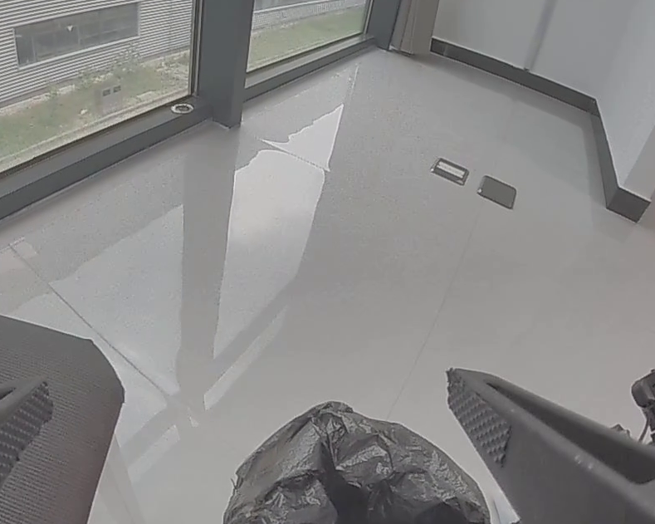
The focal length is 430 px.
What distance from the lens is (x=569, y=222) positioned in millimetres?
1366

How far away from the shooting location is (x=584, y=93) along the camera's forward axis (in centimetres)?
238.0

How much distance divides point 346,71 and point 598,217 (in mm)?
1278

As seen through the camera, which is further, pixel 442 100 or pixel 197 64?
pixel 442 100

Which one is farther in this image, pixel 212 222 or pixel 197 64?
pixel 197 64

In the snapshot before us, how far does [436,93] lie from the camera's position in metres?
2.001

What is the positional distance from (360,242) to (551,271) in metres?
0.544

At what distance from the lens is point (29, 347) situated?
22.3 centimetres

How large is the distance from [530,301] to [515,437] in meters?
1.071

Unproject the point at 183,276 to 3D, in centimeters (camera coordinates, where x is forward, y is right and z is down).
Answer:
(86.1, -29.3, 3.5)

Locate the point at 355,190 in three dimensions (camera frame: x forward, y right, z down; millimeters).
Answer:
(1229, 83, -200)

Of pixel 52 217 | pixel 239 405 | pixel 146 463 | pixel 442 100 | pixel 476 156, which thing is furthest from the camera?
pixel 442 100

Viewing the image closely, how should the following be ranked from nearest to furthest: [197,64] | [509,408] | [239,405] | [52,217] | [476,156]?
[509,408] → [239,405] → [52,217] → [197,64] → [476,156]

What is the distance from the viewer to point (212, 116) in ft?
4.359

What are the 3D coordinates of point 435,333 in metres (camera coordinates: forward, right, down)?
(0.914, 0.223, 0.150)

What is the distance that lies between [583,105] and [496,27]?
712 mm

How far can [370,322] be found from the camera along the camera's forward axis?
89.7 centimetres

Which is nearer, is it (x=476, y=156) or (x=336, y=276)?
(x=336, y=276)

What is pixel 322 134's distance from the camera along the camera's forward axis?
143.3 centimetres

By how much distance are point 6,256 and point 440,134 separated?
1.512 meters

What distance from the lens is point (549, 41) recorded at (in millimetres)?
2287

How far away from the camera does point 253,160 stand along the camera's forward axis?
1226 mm

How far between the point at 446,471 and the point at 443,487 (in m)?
0.022
